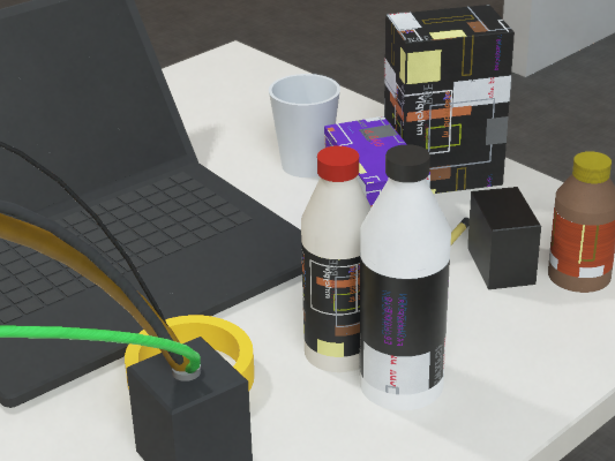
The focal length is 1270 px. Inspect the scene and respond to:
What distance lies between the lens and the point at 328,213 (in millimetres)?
902

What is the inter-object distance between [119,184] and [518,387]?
440 millimetres

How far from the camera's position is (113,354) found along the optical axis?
98.0 cm

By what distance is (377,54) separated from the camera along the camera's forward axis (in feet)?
9.671

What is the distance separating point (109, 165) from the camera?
1.182 meters

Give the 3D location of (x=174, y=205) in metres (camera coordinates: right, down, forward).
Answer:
(-0.121, -0.023, 1.158)

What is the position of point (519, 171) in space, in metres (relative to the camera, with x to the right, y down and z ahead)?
(0.207, -0.058, 1.227)

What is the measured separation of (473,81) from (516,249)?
180mm

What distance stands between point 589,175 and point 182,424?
395mm

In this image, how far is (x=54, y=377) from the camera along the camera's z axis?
95.4 cm

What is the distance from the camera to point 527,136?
8.514 ft

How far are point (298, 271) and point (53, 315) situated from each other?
0.674ft

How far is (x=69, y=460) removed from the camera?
89.3 cm

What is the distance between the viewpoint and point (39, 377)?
95.2 cm

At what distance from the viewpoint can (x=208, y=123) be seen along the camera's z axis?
132.1 centimetres

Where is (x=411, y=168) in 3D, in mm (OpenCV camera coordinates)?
(69, -41, 840)
